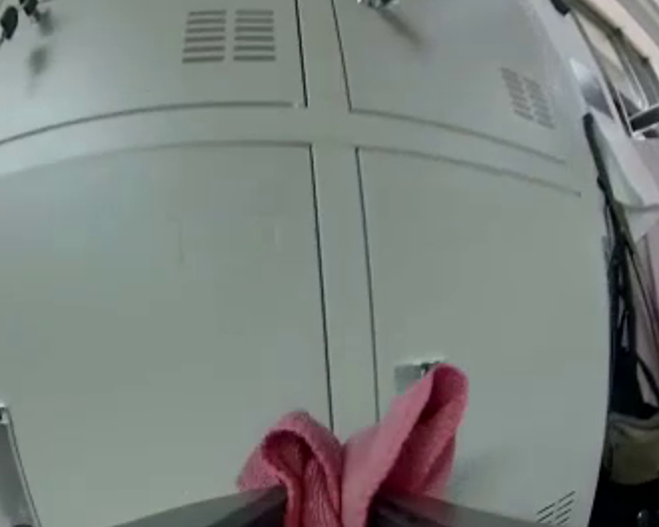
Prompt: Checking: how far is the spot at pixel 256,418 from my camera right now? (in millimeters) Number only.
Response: 157

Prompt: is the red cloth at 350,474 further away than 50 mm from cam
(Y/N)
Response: Y

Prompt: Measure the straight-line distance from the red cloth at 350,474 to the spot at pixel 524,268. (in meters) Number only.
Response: 0.231

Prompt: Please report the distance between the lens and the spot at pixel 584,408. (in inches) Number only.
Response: 9.3

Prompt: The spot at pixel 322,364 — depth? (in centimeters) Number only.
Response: 17.5

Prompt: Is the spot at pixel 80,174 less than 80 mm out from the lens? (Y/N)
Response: N

